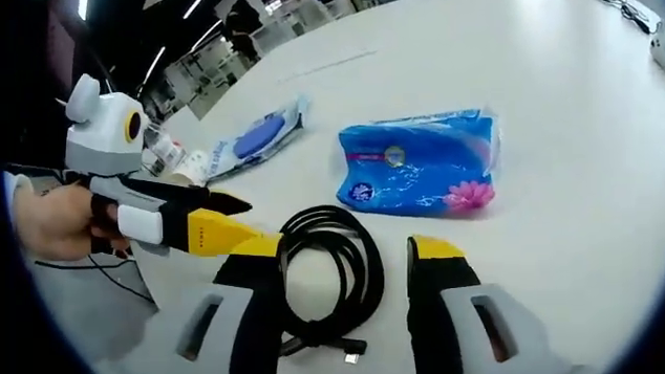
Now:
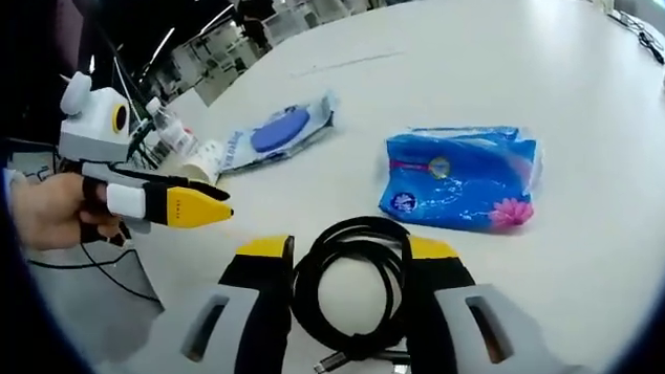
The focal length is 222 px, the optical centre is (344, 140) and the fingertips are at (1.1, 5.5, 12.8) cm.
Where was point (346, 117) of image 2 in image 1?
[319, 117]
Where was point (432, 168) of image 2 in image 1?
[388, 157]
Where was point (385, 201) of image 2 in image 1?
[343, 193]
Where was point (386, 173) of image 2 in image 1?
[344, 166]
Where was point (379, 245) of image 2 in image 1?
[337, 235]
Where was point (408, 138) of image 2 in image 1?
[360, 129]
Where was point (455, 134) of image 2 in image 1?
[415, 122]
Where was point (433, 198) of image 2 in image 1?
[389, 186]
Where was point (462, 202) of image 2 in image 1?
[417, 188]
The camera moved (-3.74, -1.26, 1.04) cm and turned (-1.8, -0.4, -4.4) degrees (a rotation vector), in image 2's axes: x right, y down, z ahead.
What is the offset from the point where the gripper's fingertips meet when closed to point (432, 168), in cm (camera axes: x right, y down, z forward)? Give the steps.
Same point in image 1: (388, 157)
Lens distortion: too large to triangulate
Estimated depth ≈ 17.8 cm
Right of the camera ≈ 7.5 cm
Down from the camera ≈ 2.3 cm
Offset = (right, down, depth) − fingertips = (7.5, 2.3, 17.8) − (1.1, 5.5, 12.8) = (6.4, -3.2, 5.0) cm
Would closing now pinch that exact spot? no
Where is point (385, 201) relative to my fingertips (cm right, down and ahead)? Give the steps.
Same point in image 1: (343, 193)
Lens distortion: small
Without the rotation = (343, 193) rotated by (1.8, 0.4, 4.4) degrees = (341, 186)
Shift in x = 341 − 385 = -44 px
Pixels from centre = 341 − 344 = -3 px
Depth = (focal length × move right − pixels from centre × move ahead) / shift = (222 × (-3.74) − (-3) × 1.04) / (-44) = (-830.28 − (-3.12)) / (-44) = -827.16 / (-44) = 18.8 cm
Right of the camera ≈ 3.6 cm
Down from the camera ≈ 5.4 cm
Offset = (right, down, depth) − fingertips = (3.6, 5.4, 18.8) − (1.1, 5.5, 12.8) = (2.5, -0.1, 6.0) cm
Would closing now pinch that exact spot? no
